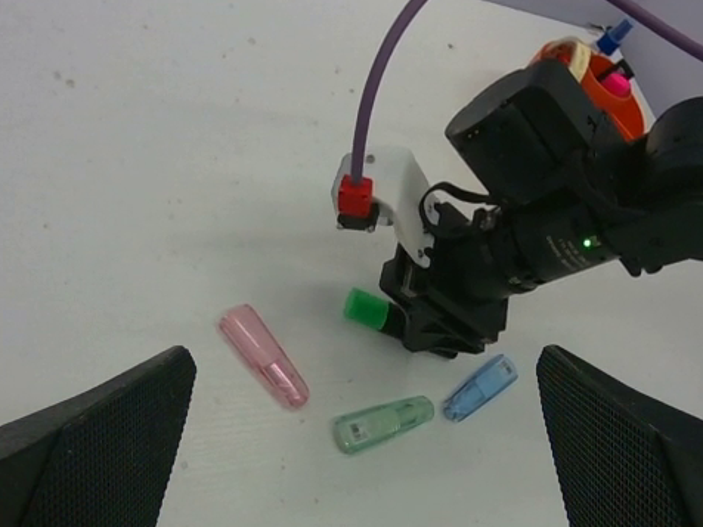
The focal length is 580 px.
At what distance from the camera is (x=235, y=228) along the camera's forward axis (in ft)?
1.538

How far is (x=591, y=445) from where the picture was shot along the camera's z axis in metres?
0.108

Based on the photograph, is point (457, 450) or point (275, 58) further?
point (275, 58)

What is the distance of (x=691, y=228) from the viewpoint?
10.68 inches

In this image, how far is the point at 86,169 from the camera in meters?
0.442

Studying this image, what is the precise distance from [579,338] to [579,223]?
29.2 centimetres

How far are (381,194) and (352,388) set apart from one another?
16.7cm

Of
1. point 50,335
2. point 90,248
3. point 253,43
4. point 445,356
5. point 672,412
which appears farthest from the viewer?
point 253,43

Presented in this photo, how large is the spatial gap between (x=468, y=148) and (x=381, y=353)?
21.0 centimetres

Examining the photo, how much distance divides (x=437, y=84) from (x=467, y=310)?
37.1cm

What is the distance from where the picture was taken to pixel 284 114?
0.549m

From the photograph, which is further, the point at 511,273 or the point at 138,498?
the point at 511,273

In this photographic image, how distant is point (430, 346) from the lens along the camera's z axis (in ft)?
1.493

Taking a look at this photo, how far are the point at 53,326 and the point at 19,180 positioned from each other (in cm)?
11.3

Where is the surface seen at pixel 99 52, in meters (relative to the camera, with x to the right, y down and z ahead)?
(-0.209, -0.175, 0.499)

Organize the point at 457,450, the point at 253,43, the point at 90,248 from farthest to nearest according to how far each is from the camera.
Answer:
the point at 253,43, the point at 457,450, the point at 90,248

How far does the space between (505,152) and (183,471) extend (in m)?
0.275

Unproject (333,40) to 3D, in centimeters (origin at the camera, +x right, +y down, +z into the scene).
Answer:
(-1.9, -23.8, 62.9)

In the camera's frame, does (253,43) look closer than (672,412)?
No

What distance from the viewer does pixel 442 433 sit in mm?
452

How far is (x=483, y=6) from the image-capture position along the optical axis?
2.609 feet

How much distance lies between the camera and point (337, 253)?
49.6 centimetres

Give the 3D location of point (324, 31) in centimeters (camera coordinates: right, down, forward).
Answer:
(-2.8, -24.8, 63.0)
